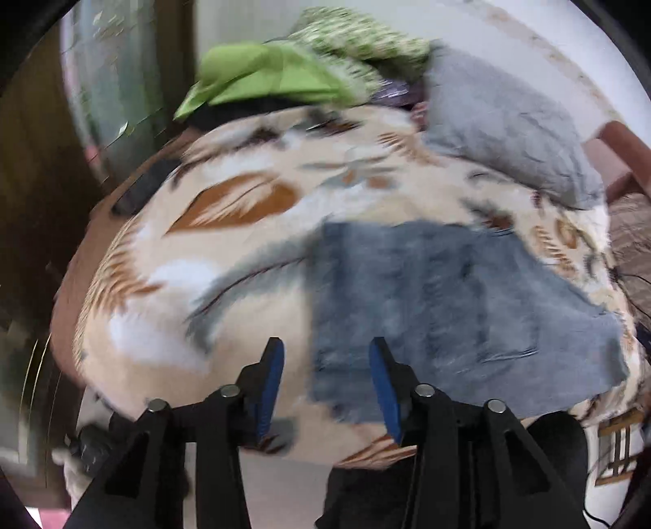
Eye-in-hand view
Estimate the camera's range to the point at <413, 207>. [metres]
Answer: 0.308m
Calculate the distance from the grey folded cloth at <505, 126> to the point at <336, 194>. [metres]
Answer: 0.504m
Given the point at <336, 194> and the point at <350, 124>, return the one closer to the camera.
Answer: The point at <336, 194>
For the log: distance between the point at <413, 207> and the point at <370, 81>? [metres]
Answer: 0.427m
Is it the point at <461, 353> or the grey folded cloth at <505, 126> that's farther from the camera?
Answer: The grey folded cloth at <505, 126>
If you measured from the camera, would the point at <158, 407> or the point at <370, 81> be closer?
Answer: The point at <158, 407>
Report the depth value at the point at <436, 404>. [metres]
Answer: 0.066m
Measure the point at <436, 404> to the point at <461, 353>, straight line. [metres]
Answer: 0.142m
